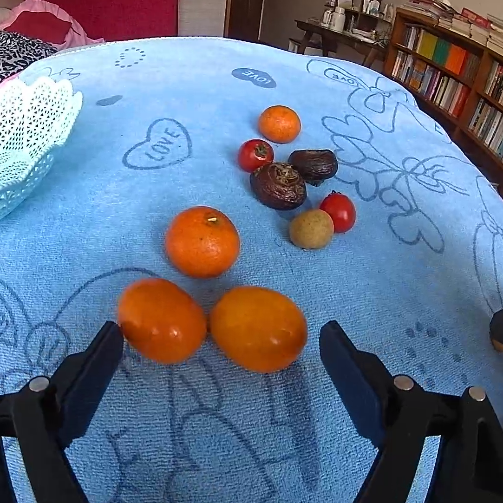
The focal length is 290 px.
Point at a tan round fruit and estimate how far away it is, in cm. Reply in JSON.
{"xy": [310, 231], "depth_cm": 16.6}
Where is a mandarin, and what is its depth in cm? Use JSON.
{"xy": [158, 317], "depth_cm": 11.1}
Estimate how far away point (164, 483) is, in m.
0.088
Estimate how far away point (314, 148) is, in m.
0.261
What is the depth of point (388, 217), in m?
0.207
